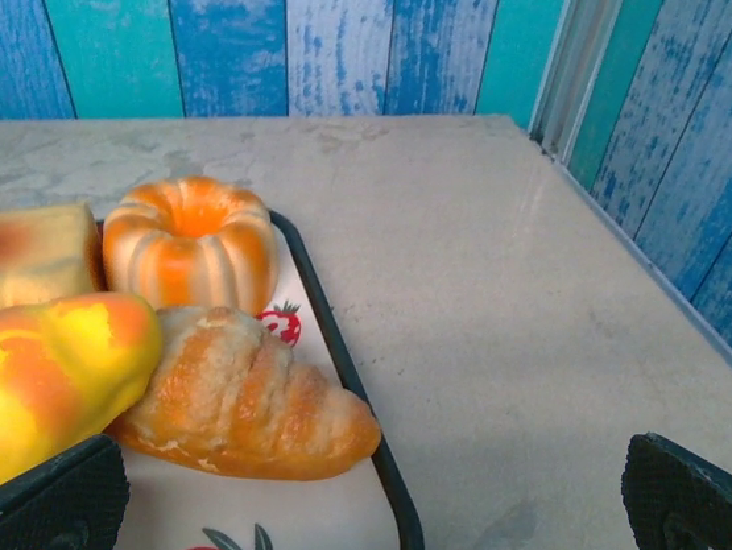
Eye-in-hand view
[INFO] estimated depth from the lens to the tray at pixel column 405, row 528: 19 cm
